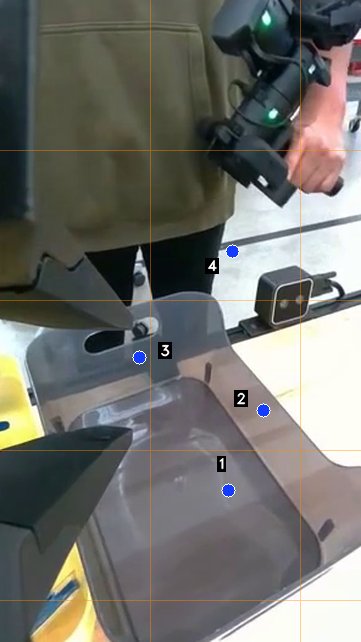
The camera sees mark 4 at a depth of 90.8 in.
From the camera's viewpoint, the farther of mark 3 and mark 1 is mark 3.
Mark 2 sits 10.6 in from the camera.
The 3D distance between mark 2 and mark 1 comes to 2.3 in.
